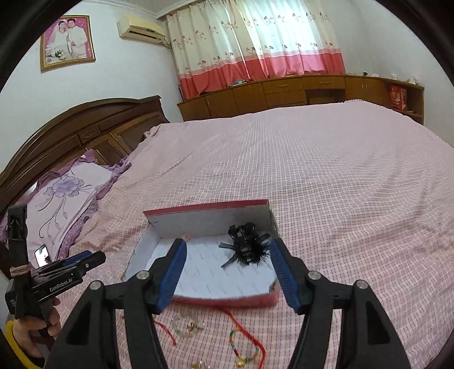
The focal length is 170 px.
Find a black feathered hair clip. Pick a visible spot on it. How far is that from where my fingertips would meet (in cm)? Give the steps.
Where the fingertips would meet: pixel (229, 244), depth ~ 12.9 cm
Black feathered hair clip: pixel (249, 246), depth ~ 28.8 cm
Ahead = object depth - fingertip depth = 28.8 - 12.9 = 15.9 cm
Right of the fingertips ~ 3.5 cm
Down from the fingertips ~ 4.8 cm
Distance = sqrt(ahead**2 + right**2 + down**2) = sqrt(15.9**2 + 3.5**2 + 4.8**2) = 17.0 cm
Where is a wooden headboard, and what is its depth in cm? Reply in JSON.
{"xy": [111, 127], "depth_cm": 103.0}
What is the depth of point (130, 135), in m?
1.136
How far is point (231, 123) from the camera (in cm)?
104.8
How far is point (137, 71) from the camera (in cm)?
128.6
